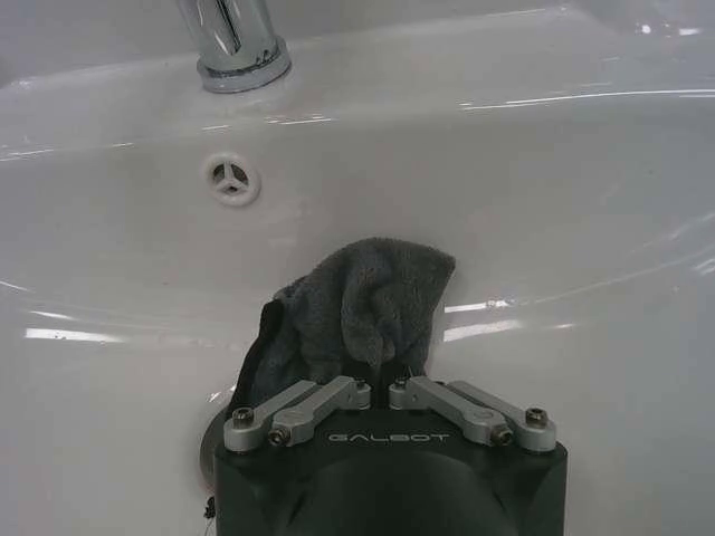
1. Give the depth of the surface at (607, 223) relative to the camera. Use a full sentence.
Relative to the camera, the surface at (607, 223) sits at a depth of 7.8 inches.
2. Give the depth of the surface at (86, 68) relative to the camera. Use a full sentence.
Relative to the camera, the surface at (86, 68) sits at a depth of 10.0 inches.
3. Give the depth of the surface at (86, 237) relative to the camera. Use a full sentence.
Relative to the camera, the surface at (86, 237) sits at a depth of 9.1 inches.
